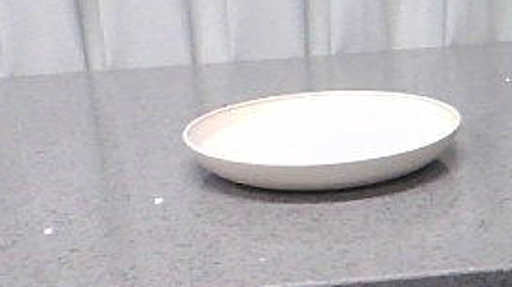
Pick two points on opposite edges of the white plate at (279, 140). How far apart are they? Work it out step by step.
True span ≈ 18.8 cm
Edge pixels: (184, 140), (450, 140)
Apparent span = 450 − 184 = 266 px
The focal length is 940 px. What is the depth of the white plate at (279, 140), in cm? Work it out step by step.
Depth = focal length × true span / apparent span = 940 × 18.8 / 266 = 66.4 cm
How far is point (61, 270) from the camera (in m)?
0.515
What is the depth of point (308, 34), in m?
1.082
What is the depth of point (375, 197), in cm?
59.2
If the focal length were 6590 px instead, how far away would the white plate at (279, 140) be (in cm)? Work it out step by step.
Depth = focal length × true span / apparent span = 6590 × 18.8 / 266 = 465.8 cm
